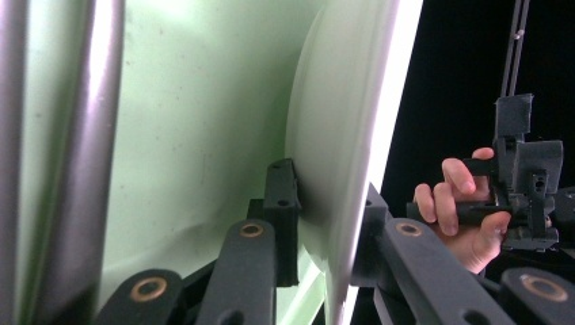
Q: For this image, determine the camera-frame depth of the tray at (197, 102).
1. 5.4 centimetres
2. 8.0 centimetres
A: 2.
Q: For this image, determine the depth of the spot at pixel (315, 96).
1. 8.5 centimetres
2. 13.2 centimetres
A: 1.
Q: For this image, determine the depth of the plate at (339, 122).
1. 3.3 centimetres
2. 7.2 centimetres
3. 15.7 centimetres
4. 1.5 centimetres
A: 2.
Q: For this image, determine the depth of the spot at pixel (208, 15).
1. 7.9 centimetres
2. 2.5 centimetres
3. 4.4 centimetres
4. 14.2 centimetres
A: 1.
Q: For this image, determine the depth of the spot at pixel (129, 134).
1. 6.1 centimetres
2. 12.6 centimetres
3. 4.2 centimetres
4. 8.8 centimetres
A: 1.
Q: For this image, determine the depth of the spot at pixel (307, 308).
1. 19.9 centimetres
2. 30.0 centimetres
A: 1.
